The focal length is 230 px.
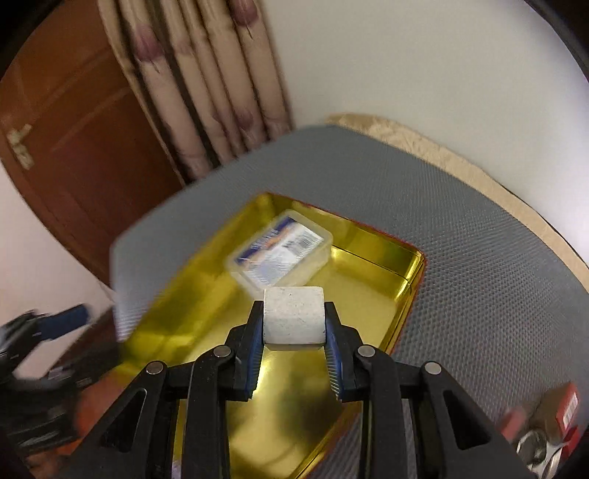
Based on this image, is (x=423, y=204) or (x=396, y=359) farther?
(x=423, y=204)

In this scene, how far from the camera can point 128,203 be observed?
2.140 feet

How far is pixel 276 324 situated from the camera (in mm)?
106

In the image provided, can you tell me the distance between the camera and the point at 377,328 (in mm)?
185

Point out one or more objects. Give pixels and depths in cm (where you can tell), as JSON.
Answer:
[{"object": "grey mesh mat", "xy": [478, 257]}, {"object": "white block", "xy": [293, 316], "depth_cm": 10.8}]

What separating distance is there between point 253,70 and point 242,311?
2.201 feet

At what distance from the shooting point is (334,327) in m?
0.10

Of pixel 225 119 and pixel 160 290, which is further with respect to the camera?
pixel 225 119

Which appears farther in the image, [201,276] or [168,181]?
[168,181]

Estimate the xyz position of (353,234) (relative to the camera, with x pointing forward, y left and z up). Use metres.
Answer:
(0.218, -0.059, 0.012)

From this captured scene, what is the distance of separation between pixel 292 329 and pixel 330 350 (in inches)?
0.92

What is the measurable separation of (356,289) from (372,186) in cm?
18.2

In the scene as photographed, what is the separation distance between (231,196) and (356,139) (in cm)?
27.4

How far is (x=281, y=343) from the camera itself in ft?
0.34

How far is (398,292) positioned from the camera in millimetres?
200

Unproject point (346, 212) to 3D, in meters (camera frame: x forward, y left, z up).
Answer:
(0.303, -0.072, 0.048)

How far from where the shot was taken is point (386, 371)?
64mm

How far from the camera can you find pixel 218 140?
0.61 metres
